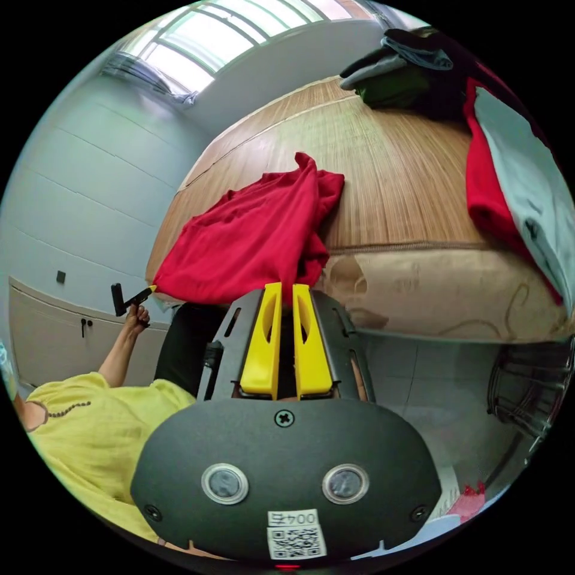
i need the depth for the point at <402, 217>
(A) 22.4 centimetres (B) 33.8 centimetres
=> A
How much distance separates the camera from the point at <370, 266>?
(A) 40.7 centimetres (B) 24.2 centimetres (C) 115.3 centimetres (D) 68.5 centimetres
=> B
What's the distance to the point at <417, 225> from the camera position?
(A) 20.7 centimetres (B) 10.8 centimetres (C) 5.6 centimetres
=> A
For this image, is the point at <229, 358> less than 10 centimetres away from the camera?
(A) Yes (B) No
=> A
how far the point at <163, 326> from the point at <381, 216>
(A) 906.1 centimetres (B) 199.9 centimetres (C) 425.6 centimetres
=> B
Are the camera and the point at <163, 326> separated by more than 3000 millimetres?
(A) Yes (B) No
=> B
